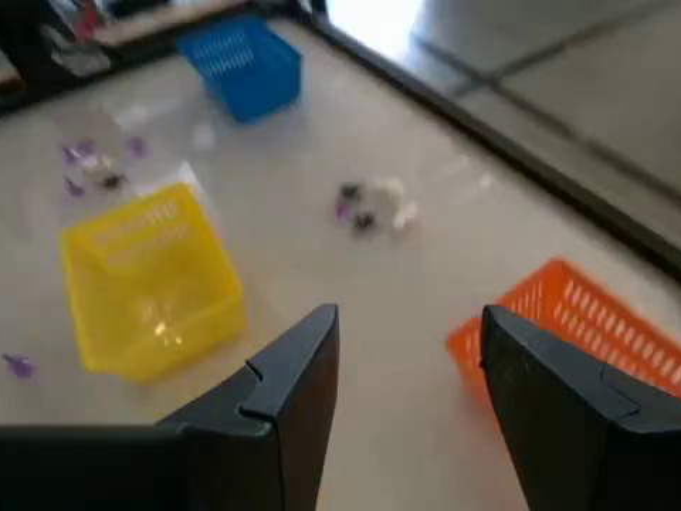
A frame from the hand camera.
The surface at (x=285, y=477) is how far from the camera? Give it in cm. 6.2 cm
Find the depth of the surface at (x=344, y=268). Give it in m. 0.404 m
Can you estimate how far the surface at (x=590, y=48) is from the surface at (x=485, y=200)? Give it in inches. 87.8 in
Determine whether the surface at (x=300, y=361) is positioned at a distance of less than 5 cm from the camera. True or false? False
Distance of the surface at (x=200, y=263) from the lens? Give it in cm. 41.7 cm
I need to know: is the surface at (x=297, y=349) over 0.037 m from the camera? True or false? True
